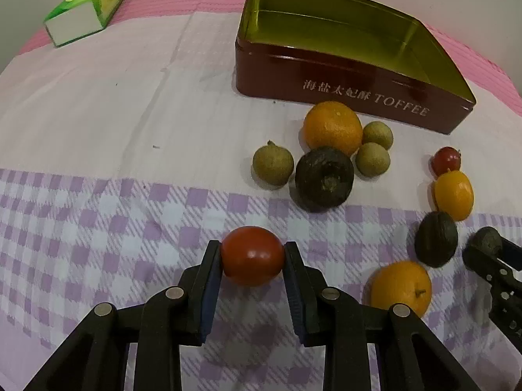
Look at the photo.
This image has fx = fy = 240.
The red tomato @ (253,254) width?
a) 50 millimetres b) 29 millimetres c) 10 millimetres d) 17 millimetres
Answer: b) 29 millimetres
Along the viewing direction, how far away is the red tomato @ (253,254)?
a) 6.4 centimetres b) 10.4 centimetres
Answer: b) 10.4 centimetres
